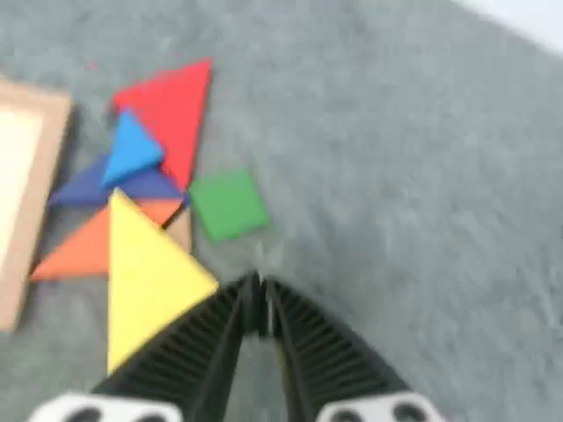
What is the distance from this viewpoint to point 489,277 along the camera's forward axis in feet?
0.890

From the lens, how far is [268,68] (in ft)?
0.864

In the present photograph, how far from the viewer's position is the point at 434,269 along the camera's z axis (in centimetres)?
25.6

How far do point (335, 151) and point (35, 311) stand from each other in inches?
7.25

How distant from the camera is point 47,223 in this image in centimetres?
18.3

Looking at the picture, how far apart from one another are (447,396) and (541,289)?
11.8cm

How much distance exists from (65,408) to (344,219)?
190mm

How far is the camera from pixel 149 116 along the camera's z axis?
0.711 ft

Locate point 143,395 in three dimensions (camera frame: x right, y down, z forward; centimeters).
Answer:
(-2.8, 3.5, 7.7)

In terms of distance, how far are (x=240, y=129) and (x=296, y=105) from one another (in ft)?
0.150

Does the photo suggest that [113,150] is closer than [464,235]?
Yes

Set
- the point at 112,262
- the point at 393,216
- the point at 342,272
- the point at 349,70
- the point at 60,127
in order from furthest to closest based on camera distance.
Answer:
the point at 349,70, the point at 393,216, the point at 342,272, the point at 60,127, the point at 112,262

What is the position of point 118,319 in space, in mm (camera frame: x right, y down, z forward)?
(-74, 47, 171)

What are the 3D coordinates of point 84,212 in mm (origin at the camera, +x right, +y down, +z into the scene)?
(-98, 0, 191)

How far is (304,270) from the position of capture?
8.71 inches

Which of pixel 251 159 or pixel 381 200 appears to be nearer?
pixel 251 159

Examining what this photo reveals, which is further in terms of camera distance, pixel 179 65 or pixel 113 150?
pixel 179 65

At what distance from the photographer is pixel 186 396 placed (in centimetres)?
7.8

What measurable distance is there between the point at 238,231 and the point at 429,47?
24.3 cm

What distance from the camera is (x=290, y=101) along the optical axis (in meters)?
0.260

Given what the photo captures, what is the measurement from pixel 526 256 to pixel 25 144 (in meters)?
0.323

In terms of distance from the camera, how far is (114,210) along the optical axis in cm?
18.4

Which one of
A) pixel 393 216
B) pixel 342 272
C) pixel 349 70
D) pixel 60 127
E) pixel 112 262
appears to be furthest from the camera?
pixel 349 70
